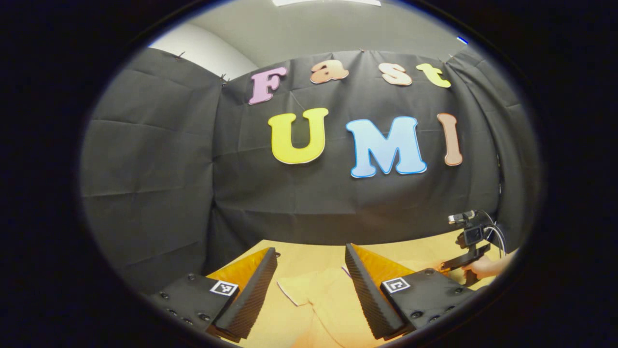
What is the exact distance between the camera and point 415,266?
376mm

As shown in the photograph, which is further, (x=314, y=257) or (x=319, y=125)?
(x=319, y=125)

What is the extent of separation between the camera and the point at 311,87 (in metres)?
0.787

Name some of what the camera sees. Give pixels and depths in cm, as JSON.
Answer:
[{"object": "orange polo shirt", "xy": [314, 295], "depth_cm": 33.0}, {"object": "pale wooden table", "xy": [415, 252], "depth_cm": 47.2}]

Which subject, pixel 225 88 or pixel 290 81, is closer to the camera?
pixel 290 81

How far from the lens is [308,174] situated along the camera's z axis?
0.763m

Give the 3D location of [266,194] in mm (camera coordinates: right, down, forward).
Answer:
(-233, 100, 828)

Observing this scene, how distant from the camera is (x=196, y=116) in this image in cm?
85.1

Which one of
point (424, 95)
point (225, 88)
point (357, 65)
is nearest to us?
point (424, 95)

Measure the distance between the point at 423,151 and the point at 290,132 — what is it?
0.705m

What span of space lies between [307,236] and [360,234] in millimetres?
274

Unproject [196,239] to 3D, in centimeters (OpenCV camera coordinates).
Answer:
(-75.1, 46.3, 75.6)

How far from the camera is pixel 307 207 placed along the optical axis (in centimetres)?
76.2

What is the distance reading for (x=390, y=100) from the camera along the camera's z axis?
24.80 inches

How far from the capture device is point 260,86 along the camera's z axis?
2.914 feet

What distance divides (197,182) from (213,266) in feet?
2.346

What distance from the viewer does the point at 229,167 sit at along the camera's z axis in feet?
2.997

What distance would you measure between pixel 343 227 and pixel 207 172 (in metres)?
0.992
